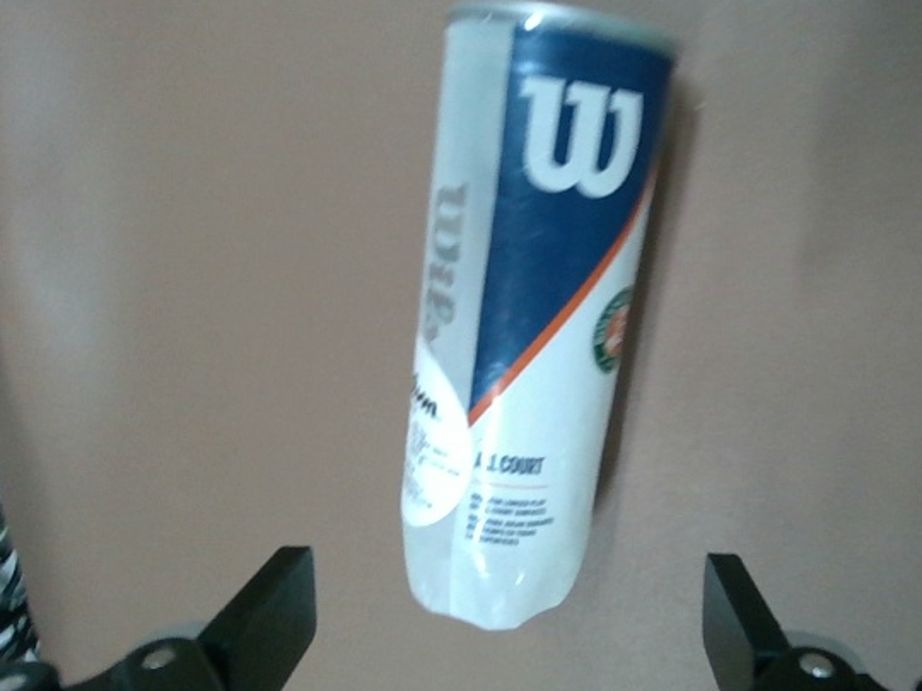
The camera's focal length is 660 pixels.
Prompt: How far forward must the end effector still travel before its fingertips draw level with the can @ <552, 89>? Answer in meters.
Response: Looks like 0.031 m.

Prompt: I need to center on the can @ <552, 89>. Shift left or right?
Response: Going by the photo, right.

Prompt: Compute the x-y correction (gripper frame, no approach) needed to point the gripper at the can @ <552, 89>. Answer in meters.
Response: Go 0.010 m right and 0.130 m up.

